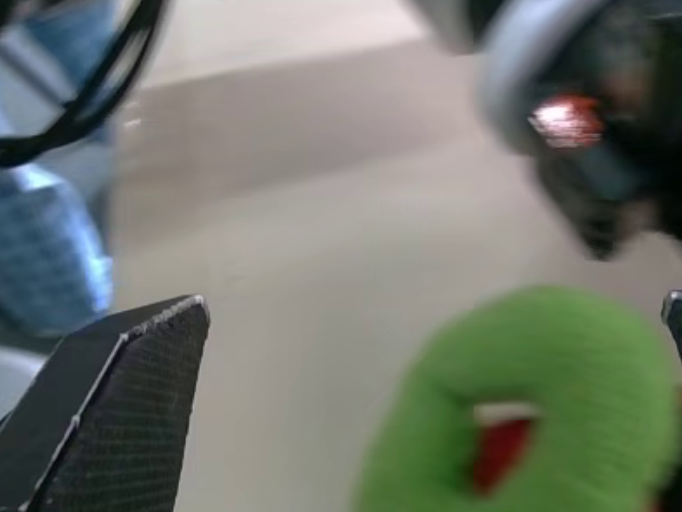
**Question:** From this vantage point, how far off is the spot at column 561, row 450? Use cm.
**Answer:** 12.9 centimetres.

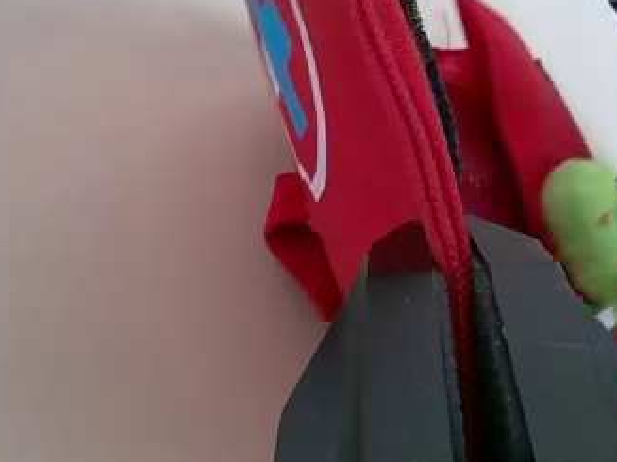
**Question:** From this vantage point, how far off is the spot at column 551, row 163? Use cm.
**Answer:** 30.2 centimetres.

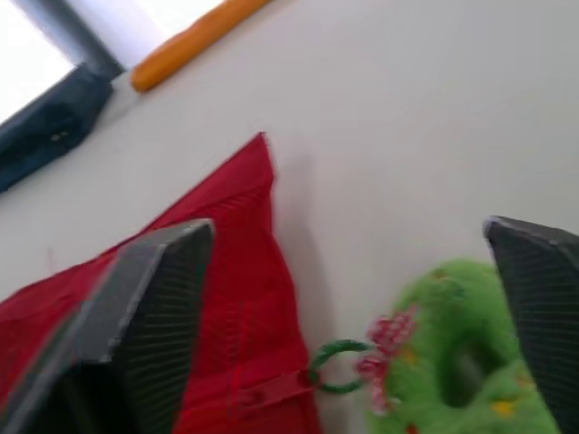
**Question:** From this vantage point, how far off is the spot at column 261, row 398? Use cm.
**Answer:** 16.0 centimetres.

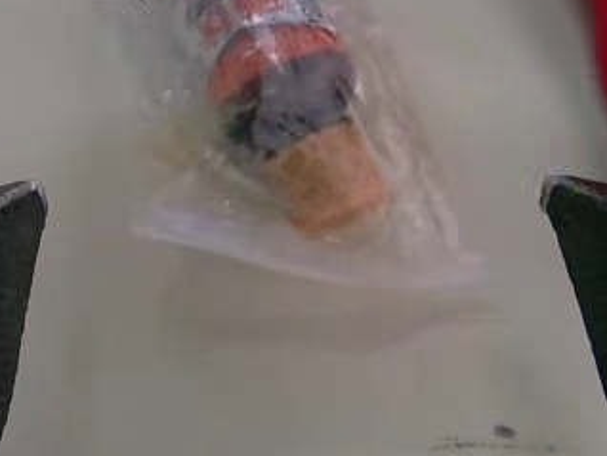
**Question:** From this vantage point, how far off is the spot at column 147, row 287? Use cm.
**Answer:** 12.3 centimetres.

